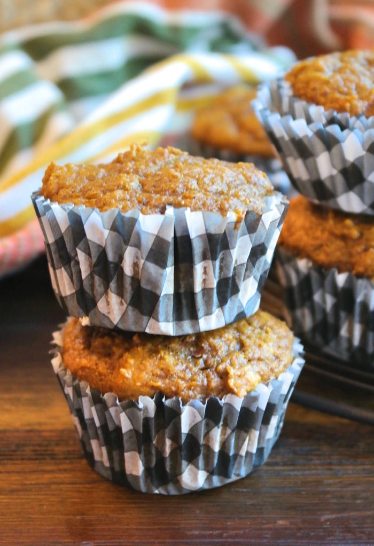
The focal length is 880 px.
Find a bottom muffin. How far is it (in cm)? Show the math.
Location: (190, 404)
Edges: (70, 406), (290, 394)
Span in the image = sqrt((290 - 70)^2 + (406 - 394)^2) = 220 px
Physical span: about 6.2 cm
Distance from the camera = focal length * physical span / span in the image = 880 * 6.2 / 220 = 24.8 cm
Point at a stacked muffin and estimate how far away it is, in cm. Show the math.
Location: (169, 317)
Edges: (141, 147), (196, 489)
Span in the image = sqrt((196 - 141)^2 + (489 - 147)^2) = 346 px
Physical span: about 9.5 cm
Distance from the camera = focal length * physical span / span in the image = 880 * 9.5 / 346 = 24.2 cm
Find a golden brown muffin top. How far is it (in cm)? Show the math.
Location: (180, 359)
Edges: (64, 363), (291, 354)
Span in the image = sqrt((291 - 64)^2 + (363 - 354)^2) = 227 px
Physical span: about 6.4 cm
Distance from the camera = focal length * physical span / span in the image = 880 * 6.4 / 227 = 24.8 cm
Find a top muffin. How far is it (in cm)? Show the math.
Location: (158, 183)
Edges: (43, 180), (272, 187)
Span in the image = sqrt((272 - 43)^2 + (187 - 180)^2) = 229 px
Physical span: about 6.3 cm
Distance from the camera = focal length * physical span / span in the image = 880 * 6.3 / 229 = 24.2 cm
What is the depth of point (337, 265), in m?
0.289
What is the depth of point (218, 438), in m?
0.246
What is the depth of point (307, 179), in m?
0.285
